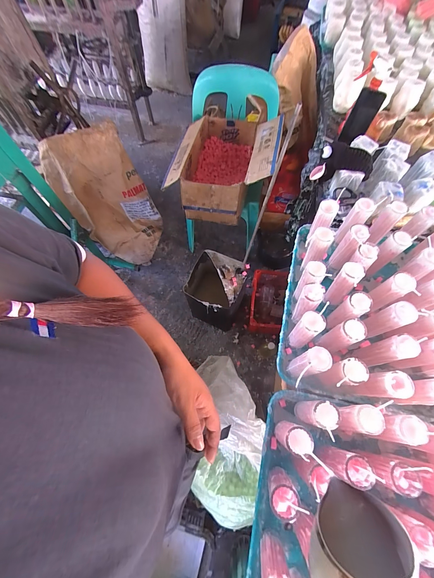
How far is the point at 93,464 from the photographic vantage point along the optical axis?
6.87 inches

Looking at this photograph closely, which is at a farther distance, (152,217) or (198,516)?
(152,217)

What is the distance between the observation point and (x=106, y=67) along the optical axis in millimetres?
1646

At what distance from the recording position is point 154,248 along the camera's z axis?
1610mm

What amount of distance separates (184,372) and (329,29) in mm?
1765

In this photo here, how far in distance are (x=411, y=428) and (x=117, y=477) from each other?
1.374 feet

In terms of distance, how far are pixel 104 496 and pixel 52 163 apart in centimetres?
138.4

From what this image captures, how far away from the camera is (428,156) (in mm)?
706

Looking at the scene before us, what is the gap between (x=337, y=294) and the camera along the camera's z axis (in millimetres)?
555

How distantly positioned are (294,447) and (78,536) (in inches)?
12.45

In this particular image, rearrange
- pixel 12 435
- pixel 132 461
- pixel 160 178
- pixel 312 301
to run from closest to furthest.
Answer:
pixel 12 435 < pixel 132 461 < pixel 312 301 < pixel 160 178

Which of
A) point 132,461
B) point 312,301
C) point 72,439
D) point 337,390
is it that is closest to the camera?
point 72,439

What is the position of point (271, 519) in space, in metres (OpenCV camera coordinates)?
(0.104, 0.437, 0.468)

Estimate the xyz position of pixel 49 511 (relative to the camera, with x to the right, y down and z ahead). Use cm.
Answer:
(-10.0, 13.3, 14.8)

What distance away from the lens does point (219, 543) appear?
3.315 feet

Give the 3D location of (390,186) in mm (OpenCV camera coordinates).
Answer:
(461, -273, 659)

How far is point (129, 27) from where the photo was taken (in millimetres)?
1325

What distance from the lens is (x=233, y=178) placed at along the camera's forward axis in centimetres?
127.5

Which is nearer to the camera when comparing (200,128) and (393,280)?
(393,280)

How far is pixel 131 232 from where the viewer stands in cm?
148.1

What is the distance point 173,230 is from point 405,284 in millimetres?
1480

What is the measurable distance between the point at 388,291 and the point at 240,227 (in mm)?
1214

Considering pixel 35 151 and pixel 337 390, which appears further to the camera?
pixel 35 151
